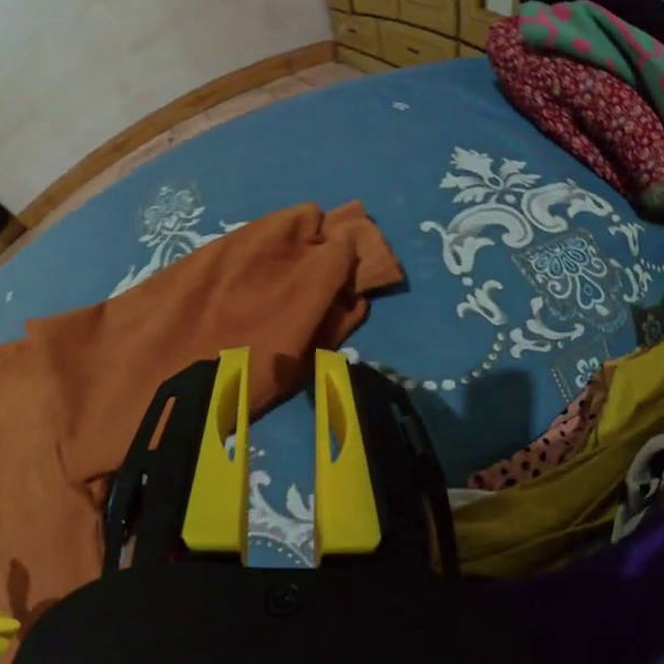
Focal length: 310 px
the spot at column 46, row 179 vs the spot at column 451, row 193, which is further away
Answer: the spot at column 46, row 179
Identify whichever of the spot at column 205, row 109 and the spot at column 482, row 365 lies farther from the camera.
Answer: the spot at column 205, row 109
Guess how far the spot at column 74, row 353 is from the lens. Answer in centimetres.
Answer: 33.5cm
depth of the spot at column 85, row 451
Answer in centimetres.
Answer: 28.5cm
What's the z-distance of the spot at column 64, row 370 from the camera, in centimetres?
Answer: 32.1cm
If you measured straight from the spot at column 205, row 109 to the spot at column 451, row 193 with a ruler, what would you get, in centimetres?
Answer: 241.1cm
